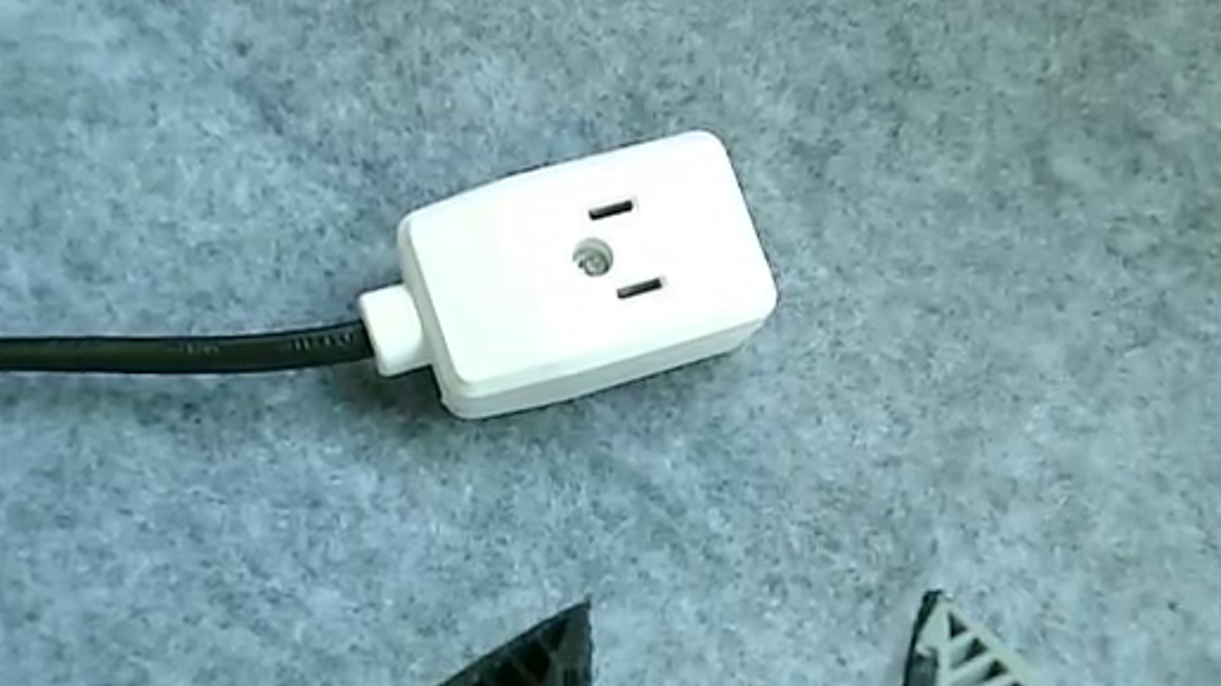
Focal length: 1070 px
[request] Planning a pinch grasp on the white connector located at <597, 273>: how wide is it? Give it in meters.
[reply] I'd estimate 0.032m.
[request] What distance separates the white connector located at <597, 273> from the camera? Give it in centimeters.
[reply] It's about 15.2cm away.
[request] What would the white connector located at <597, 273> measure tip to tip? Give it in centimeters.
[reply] I make the white connector located at <597, 273> about 5.7cm.
